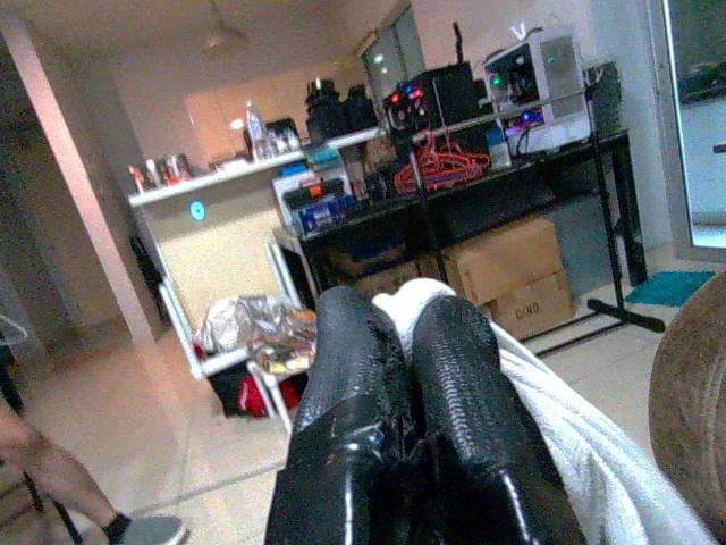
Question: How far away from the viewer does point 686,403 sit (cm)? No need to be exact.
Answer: 48

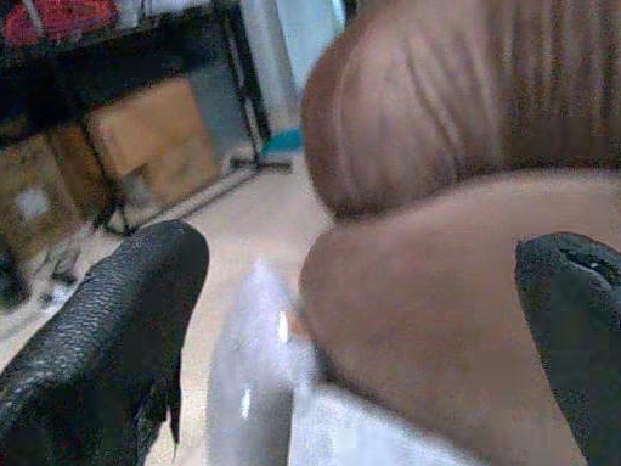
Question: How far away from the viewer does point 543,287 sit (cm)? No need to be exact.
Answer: 9

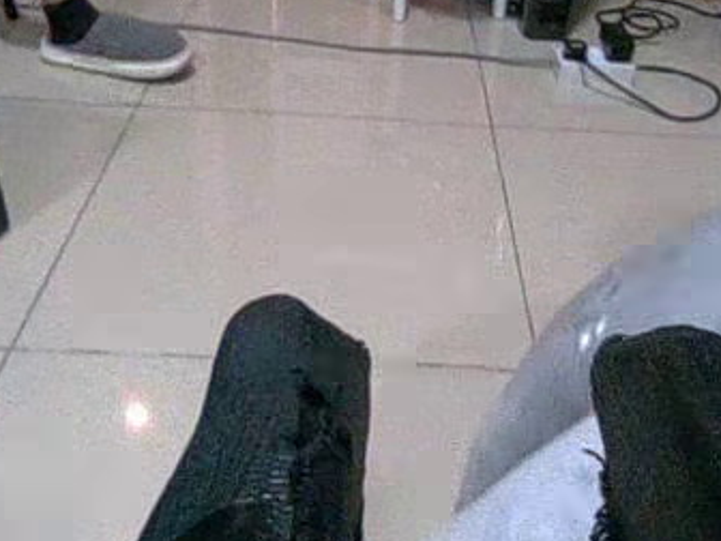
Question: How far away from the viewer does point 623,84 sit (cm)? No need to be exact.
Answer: 144

